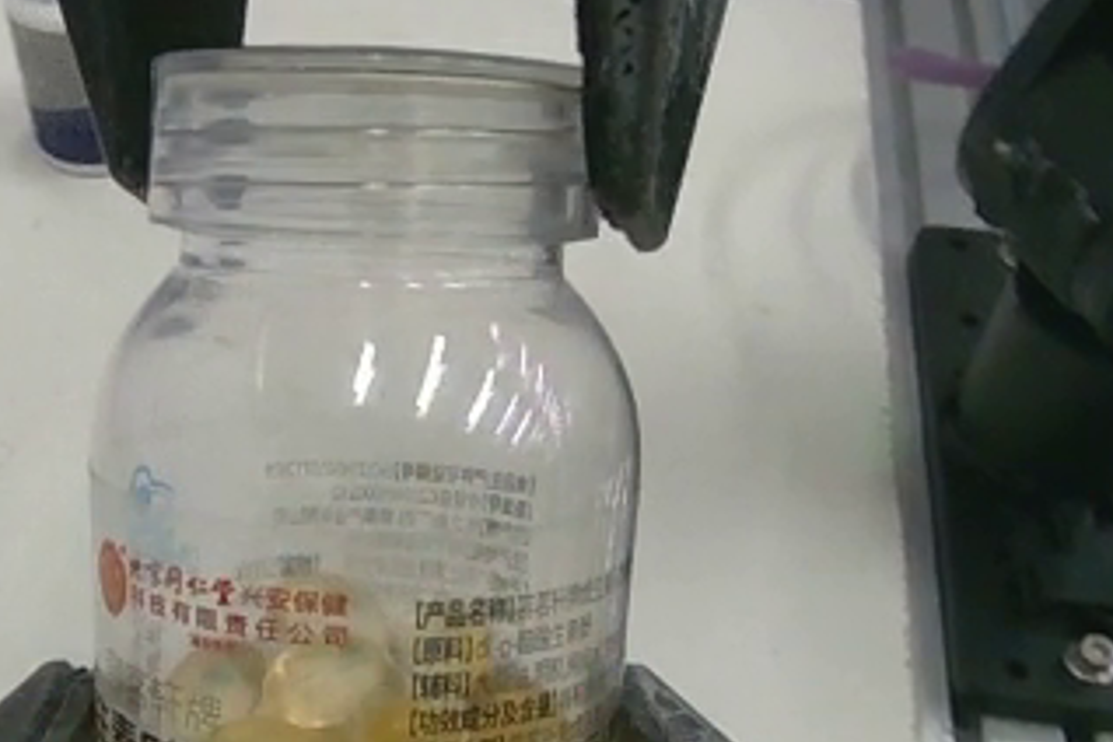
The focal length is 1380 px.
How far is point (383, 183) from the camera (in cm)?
10.3
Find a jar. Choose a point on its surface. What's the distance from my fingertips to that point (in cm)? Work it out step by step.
Where the fingertips would meet: pixel (362, 698), depth ≈ 14.9 cm
Jar: pixel (365, 463), depth ≈ 10.6 cm
Forward = object depth - fingertip depth = 10.6 - 14.9 = -4.3 cm
Right of the fingertips ≈ 0.0 cm
Down from the fingertips ≈ -2.3 cm
Total distance = sqrt(forward^2 + right^2 + down^2) = sqrt((-4.3)^2 + 0.0^2 + (-2.3)^2) = 4.9 cm
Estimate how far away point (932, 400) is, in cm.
42.7
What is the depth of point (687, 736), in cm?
11.9
